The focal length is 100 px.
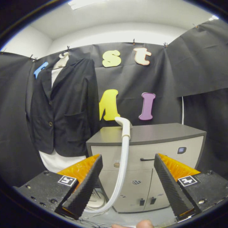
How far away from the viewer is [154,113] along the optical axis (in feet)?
3.105

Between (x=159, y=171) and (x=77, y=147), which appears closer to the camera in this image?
(x=159, y=171)

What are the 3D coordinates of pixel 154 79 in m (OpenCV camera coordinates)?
(0.382, -0.391, 0.890)

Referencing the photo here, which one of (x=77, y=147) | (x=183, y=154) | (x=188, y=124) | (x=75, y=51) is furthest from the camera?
(x=75, y=51)

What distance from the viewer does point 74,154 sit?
0.439 m

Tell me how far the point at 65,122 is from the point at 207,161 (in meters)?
1.062

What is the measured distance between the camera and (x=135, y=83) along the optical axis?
36.18 inches

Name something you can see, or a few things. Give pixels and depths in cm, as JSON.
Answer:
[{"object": "dark blazer", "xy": [64, 104], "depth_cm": 46.2}, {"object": "grey cabinet", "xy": [142, 181], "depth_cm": 36.6}]

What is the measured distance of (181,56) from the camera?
0.648 meters

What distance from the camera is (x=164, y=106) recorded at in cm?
89.9

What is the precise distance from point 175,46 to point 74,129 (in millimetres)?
1207

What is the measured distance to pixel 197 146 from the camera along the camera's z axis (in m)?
0.330

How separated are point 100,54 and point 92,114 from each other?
850mm

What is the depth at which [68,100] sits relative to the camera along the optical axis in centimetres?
46.3

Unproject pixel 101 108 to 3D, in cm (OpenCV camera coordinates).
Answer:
(-11.8, -5.4, 92.5)

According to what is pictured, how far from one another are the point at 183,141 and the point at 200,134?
0.100 m

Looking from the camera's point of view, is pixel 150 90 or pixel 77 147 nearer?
pixel 77 147

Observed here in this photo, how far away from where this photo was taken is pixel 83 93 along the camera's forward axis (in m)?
0.465
